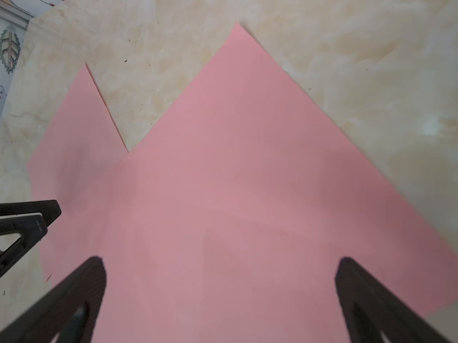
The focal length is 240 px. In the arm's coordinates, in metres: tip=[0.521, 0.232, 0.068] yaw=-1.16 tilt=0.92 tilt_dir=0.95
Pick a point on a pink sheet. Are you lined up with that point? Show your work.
Pink sheet: pixel (222, 221)
Going straight down, the gripper lands at: (274, 257)
Gap right in the image ≈ -0.036 m
Gap up in the image ≈ 0.017 m
Image right, in the arm's axes = (cos(yaw), sin(yaw)) = (cos(-1.16), sin(-1.16)) = (0.399, -0.917)
Image up, in the arm's axes = (-sin(yaw), cos(yaw)) = (0.917, 0.399)
Move = gap right * image right + gap up * image up = -0.036 * (0.399, -0.917) + 0.017 * (0.917, 0.399) = (0.001, 0.040) m
New position = tip + move = (0.521, 0.232) + (0.001, 0.040) = (0.522, 0.272) m
Length of the move = sqrt(0.001^2 + 0.040^2) = 0.040 m
Lined up (within 0.02 m)? 0.040 >= 0.02, so no
